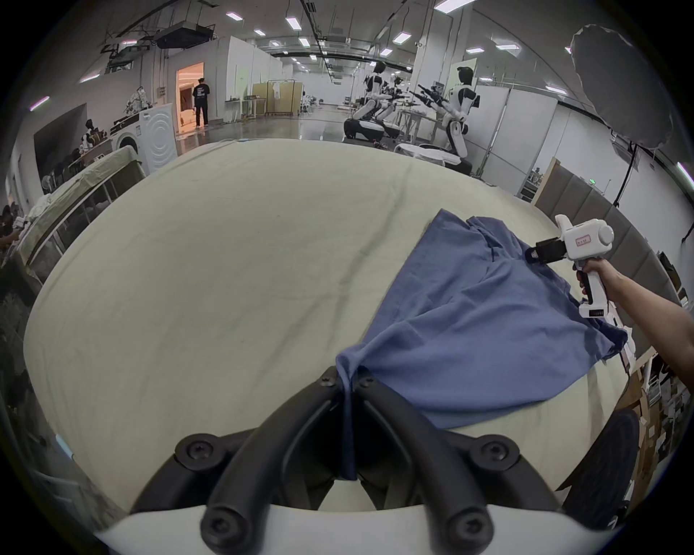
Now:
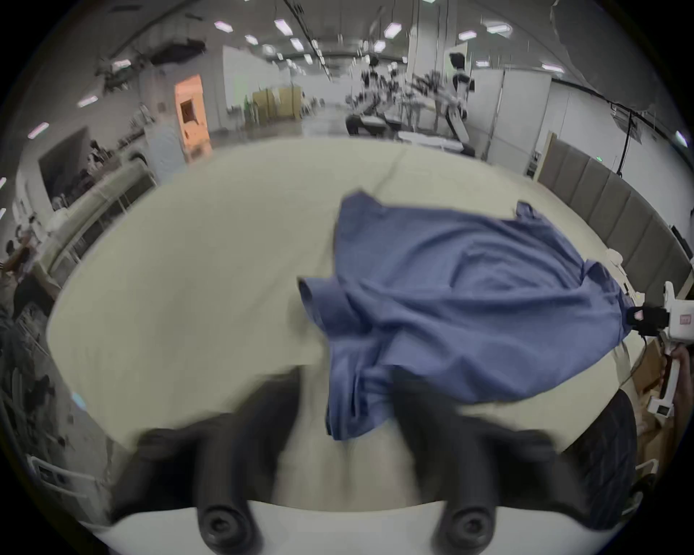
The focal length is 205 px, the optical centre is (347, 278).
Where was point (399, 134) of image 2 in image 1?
[400, 145]
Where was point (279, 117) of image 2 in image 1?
[277, 113]
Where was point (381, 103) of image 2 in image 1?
[382, 109]
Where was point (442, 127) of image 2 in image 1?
[440, 138]
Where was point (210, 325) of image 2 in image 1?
[198, 403]
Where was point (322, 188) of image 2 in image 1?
[325, 211]
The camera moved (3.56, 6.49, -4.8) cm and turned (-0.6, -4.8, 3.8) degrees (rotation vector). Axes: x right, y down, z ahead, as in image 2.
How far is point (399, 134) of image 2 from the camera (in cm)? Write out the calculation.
Same point in image 1: (400, 145)
Lens distortion: too large to triangulate
Depth by eye ~ 117.1 cm
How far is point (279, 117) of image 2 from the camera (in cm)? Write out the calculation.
Same point in image 1: (277, 113)
Lens distortion: too large to triangulate
Depth by eye ~ 561.6 cm
